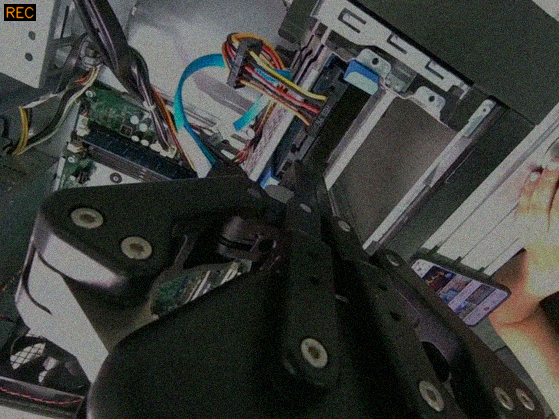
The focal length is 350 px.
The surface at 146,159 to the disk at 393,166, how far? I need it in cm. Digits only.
21.9
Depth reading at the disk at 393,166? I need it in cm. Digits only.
25.9
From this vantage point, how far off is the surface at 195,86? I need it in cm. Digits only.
32.0
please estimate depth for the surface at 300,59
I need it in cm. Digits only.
24.0
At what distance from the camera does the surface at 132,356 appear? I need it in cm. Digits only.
5.6
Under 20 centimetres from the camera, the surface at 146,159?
no
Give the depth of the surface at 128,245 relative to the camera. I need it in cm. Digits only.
7.0
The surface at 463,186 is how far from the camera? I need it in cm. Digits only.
18.2
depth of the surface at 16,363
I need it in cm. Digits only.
31.3
